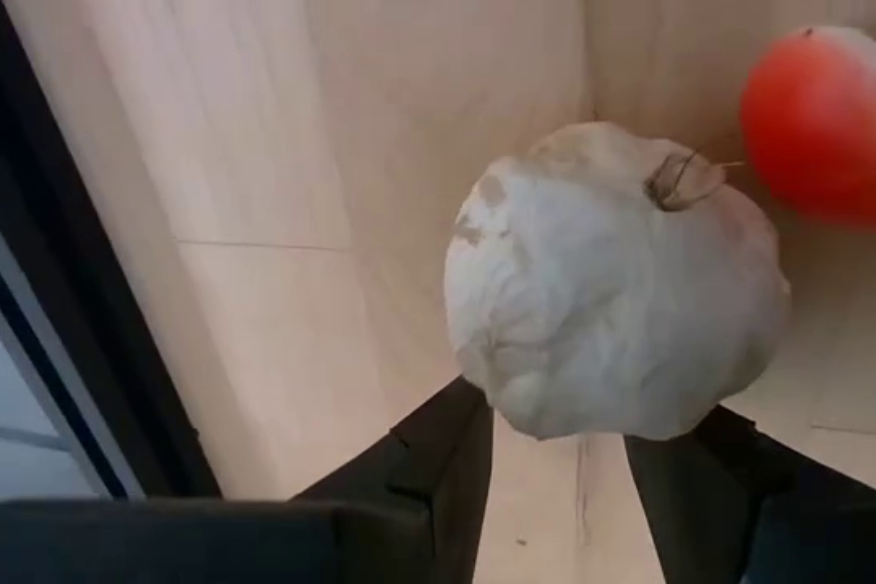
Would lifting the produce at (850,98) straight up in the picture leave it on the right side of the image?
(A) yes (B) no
A
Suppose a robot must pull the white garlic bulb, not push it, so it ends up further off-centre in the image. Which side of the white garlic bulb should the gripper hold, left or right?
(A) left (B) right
B
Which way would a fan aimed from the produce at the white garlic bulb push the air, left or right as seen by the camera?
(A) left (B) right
A
